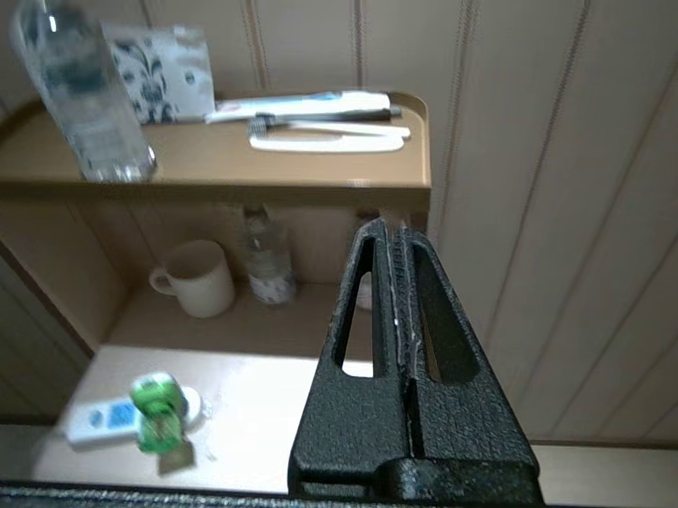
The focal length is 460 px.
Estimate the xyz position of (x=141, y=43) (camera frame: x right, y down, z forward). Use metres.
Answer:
(-0.215, -0.230, 0.498)

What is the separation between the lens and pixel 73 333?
67.6 centimetres

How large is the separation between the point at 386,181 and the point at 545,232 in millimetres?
396

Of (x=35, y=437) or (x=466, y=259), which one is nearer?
(x=466, y=259)

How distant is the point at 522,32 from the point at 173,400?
1.939 ft

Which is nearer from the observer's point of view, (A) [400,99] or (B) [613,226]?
(A) [400,99]

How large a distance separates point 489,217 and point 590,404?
0.75 m

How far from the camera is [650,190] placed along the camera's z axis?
614mm

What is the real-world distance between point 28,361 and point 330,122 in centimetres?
107.2

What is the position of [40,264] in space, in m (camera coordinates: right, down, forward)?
(-0.393, 0.014, 0.604)

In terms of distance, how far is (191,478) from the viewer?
0.59 metres

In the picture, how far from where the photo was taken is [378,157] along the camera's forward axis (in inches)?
18.03

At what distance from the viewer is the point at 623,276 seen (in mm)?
760

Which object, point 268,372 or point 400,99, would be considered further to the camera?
point 268,372

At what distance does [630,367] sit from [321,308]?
2.368ft

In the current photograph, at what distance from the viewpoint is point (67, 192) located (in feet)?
1.58

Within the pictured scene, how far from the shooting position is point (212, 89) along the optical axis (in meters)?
0.54

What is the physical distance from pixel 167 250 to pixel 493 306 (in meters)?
0.61

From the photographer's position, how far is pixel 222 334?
2.447 feet

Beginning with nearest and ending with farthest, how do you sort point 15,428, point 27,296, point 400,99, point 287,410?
point 400,99 < point 287,410 < point 27,296 < point 15,428

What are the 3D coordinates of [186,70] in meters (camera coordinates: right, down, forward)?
(-0.173, -0.208, 0.519)

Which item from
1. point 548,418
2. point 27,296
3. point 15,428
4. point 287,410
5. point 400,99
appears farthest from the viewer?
point 15,428

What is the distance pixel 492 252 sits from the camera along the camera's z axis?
755 mm
